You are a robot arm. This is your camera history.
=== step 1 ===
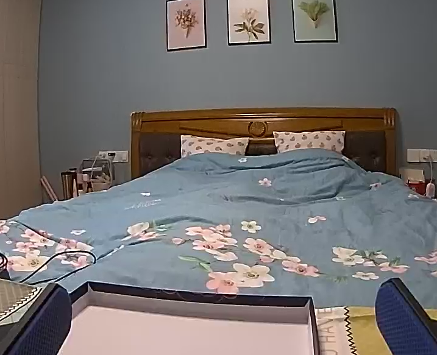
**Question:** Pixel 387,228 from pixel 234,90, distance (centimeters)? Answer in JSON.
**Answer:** {"estimate_cm": 167.4}

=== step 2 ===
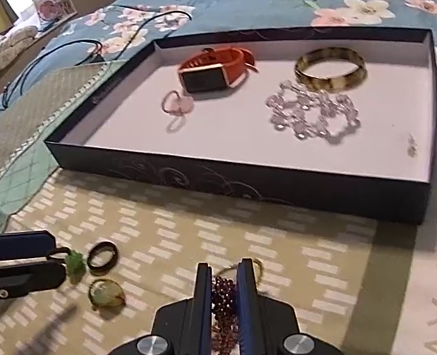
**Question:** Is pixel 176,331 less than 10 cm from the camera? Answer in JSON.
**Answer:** {"estimate": true}

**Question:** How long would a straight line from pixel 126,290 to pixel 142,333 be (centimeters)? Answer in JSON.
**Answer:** {"estimate_cm": 3.2}

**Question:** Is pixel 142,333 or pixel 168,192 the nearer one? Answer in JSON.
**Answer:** {"estimate": "pixel 142,333"}

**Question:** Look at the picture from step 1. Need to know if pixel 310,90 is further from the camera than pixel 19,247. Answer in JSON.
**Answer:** {"estimate": true}

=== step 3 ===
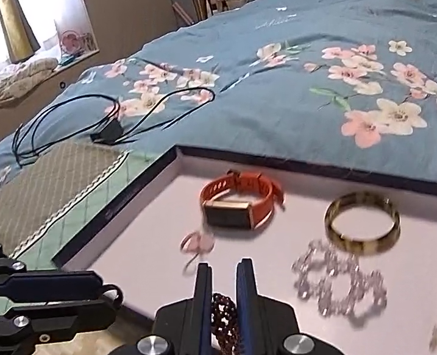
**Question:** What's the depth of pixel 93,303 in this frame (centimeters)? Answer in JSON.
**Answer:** {"estimate_cm": 17.4}

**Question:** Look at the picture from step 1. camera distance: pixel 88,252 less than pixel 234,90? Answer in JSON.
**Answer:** {"estimate": true}

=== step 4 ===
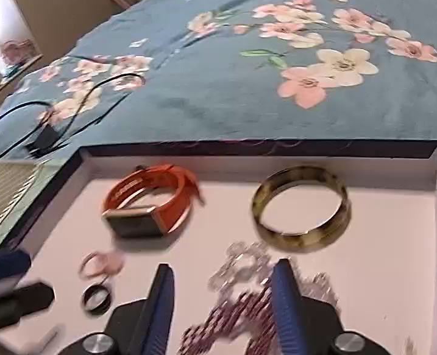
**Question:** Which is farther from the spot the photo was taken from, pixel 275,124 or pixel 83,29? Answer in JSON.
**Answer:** {"estimate": "pixel 83,29"}

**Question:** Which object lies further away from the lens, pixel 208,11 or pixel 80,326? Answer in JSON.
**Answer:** {"estimate": "pixel 208,11"}

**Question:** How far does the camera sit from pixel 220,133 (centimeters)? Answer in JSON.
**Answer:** {"estimate_cm": 46.5}

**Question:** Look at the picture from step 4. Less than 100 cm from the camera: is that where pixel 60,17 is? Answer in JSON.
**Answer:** {"estimate": false}

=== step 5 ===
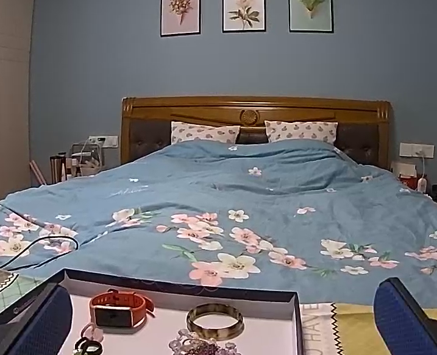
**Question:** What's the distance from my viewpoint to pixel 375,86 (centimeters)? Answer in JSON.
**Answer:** {"estimate_cm": 229.3}

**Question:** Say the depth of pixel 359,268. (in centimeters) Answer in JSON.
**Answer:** {"estimate_cm": 76.5}

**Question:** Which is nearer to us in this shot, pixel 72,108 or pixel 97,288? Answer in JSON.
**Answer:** {"estimate": "pixel 97,288"}

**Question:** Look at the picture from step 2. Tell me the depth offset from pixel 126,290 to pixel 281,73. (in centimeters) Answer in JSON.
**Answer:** {"estimate_cm": 12.2}

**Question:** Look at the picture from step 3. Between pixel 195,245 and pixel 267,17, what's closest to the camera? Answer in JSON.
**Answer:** {"estimate": "pixel 195,245"}

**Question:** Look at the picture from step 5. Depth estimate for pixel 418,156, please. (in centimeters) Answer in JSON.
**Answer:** {"estimate_cm": 228.4}

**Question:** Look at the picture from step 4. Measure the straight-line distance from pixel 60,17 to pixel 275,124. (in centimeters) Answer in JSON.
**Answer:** {"estimate_cm": 248.9}

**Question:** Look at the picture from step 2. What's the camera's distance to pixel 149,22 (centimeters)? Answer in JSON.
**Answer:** {"estimate_cm": 95.8}

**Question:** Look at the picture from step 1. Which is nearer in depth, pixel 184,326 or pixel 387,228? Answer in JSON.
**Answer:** {"estimate": "pixel 184,326"}

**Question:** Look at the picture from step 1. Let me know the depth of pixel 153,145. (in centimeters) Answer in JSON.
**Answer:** {"estimate_cm": 260.5}

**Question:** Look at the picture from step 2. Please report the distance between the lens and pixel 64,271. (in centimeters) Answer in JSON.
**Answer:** {"estimate_cm": 19.8}

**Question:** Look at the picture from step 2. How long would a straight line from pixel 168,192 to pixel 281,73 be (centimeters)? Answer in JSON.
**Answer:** {"estimate_cm": 15.6}

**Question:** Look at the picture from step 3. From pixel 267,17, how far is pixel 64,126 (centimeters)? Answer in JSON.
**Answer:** {"estimate_cm": 83.6}

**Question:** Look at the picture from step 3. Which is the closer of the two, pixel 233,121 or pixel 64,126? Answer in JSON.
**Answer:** {"estimate": "pixel 233,121"}

